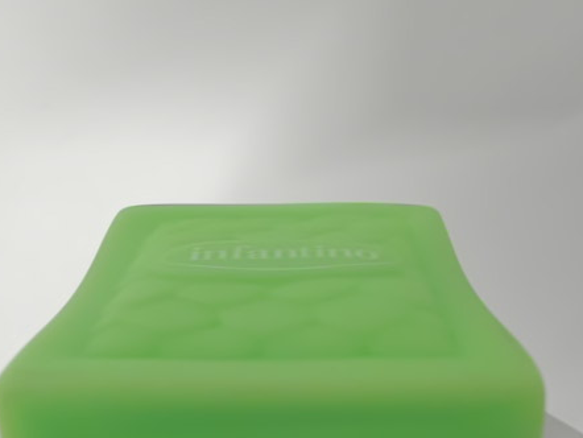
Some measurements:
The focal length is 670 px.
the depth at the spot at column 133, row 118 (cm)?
20.6
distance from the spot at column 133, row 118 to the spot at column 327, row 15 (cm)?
6.7
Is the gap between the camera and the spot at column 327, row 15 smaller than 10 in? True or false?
True
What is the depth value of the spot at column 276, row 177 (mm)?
212
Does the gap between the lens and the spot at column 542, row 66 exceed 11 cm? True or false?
True
